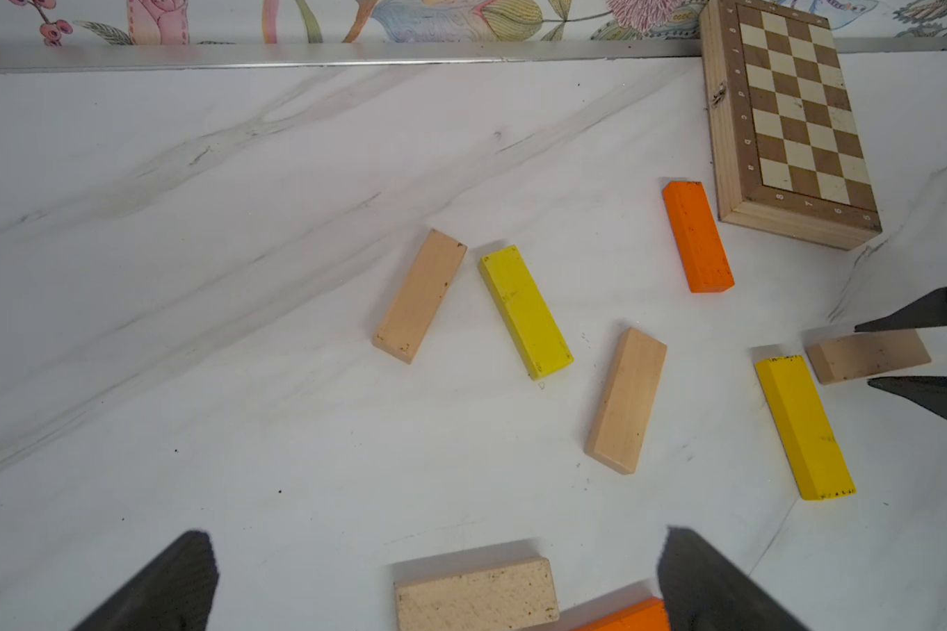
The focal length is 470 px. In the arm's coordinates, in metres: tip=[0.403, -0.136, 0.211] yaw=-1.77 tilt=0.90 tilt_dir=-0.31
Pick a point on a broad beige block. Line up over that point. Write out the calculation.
Broad beige block: pixel (448, 609)
Going straight down, the gripper lands at: (394, 535)
Offset right in the image ~ 0.029 m
Offset up in the image ~ -0.034 m
Image right, in the arm's axes = (cos(yaw), sin(yaw)) = (cos(-1.77), sin(-1.77)) = (-0.198, -0.980)
Image up, in the arm's axes = (-sin(yaw), cos(yaw)) = (0.980, -0.198)
Move = offset right * image right + offset up * image up = 0.029 * (-0.198, -0.980) + (-0.034) * (0.980, -0.198) = (-0.039, -0.022) m
Goal = tip + move = (0.403, -0.136) + (-0.039, -0.022) = (0.364, -0.158) m
Distance to move = sqrt((-0.039)**2 + (-0.022)**2) = 0.045 m
Lined up already (within 0.02 m)? 0.045 >= 0.02, so no
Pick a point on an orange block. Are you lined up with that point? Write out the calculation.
Orange block: pixel (685, 195)
Going straight down, the gripper lands at: (394, 535)
Offset right in the image ~ 0.226 m
Offset up in the image ~ 0.230 m
Image right, in the arm's axes = (cos(yaw), sin(yaw)) = (cos(-1.77), sin(-1.77)) = (-0.198, -0.980)
Image up, in the arm's axes = (-sin(yaw), cos(yaw)) = (0.980, -0.198)
Move = offset right * image right + offset up * image up = 0.226 * (-0.198, -0.980) + 0.230 * (0.980, -0.198) = (0.181, -0.267) m
Goal = tip + move = (0.403, -0.136) + (0.181, -0.267) = (0.584, -0.403) m
Distance to move = sqrt(0.181**2 + (-0.267)**2) = 0.323 m
Lined up (within 0.02 m)? 0.323 >= 0.02, so no
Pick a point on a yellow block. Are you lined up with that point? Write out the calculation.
Yellow block: pixel (824, 479)
Going straight down, the gripper lands at: (394, 535)
Offset right in the image ~ 0.278 m
Offset up in the image ~ 0.028 m
Image right, in the arm's axes = (cos(yaw), sin(yaw)) = (cos(-1.77), sin(-1.77)) = (-0.198, -0.980)
Image up, in the arm's axes = (-sin(yaw), cos(yaw)) = (0.980, -0.198)
Move = offset right * image right + offset up * image up = 0.278 * (-0.198, -0.980) + 0.028 * (0.980, -0.198) = (-0.028, -0.278) m
Goal = tip + move = (0.403, -0.136) + (-0.028, -0.278) = (0.375, -0.414) m
Distance to move = sqrt((-0.028)**2 + (-0.278)**2) = 0.279 m
Lined up (within 0.02 m)? 0.279 >= 0.02, so no
